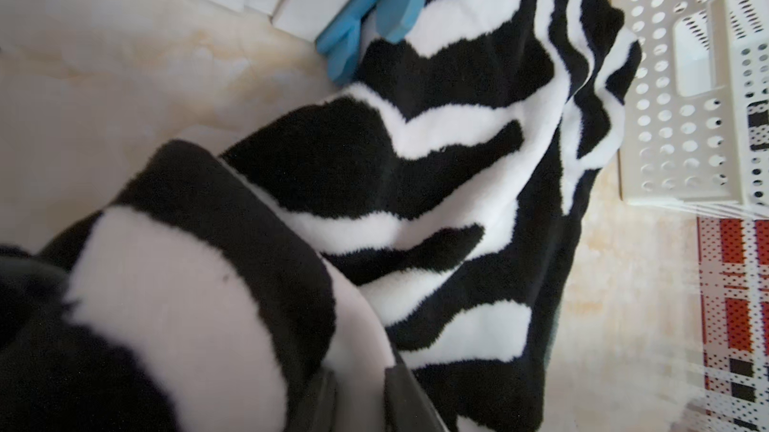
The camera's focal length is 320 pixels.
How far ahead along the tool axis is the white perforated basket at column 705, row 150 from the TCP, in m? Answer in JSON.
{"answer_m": 0.193}
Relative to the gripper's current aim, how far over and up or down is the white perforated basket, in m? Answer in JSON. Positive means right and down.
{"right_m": 0.291, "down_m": -0.007}
